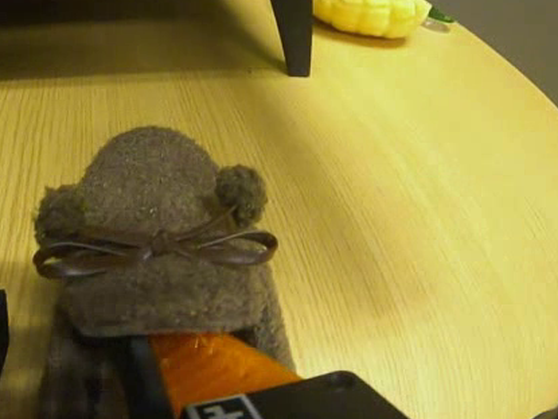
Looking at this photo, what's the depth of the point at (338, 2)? It's 380 millimeters away.
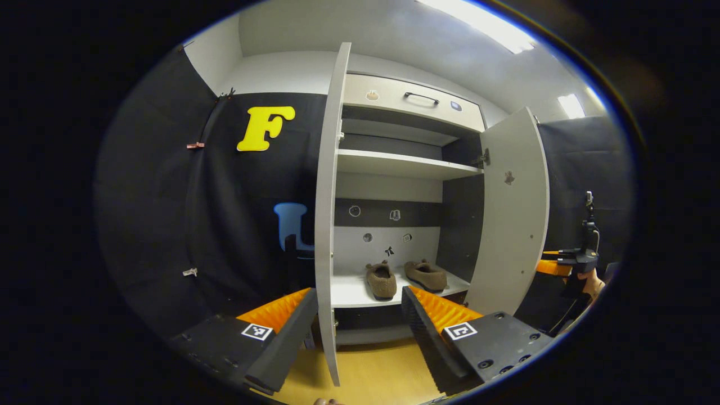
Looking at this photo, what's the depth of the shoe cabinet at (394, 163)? It's 536 millimeters away.
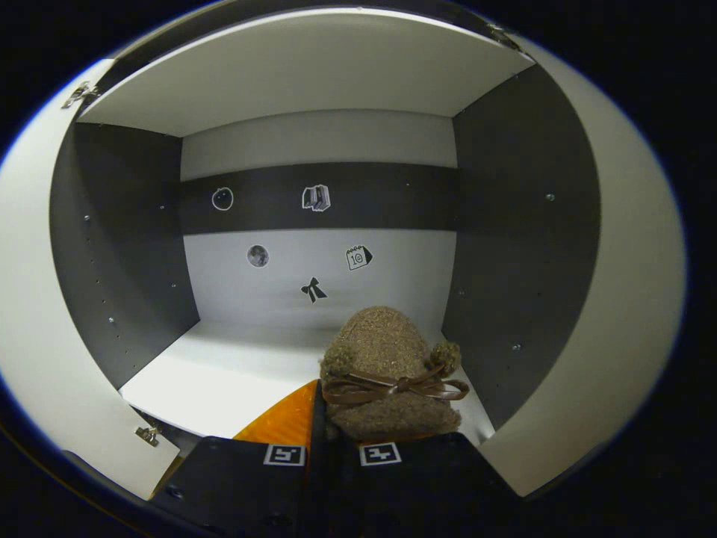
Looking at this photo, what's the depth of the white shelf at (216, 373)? It's 268 millimeters away.
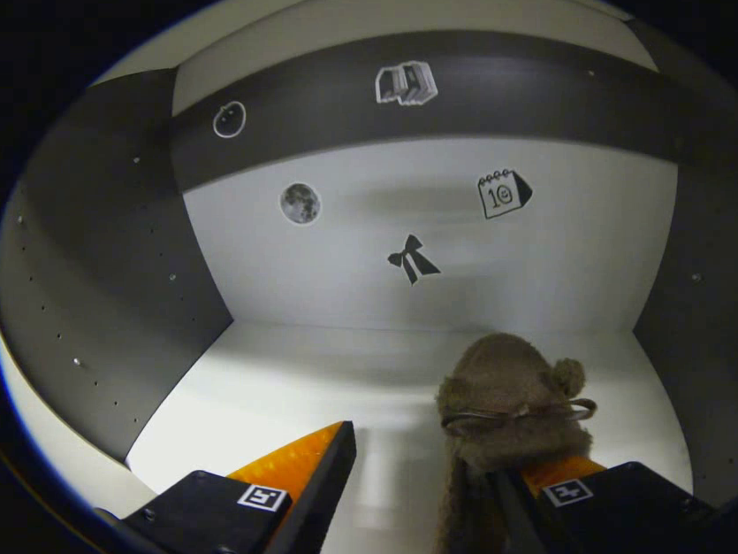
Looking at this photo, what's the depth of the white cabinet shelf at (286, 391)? It's 232 millimeters away.
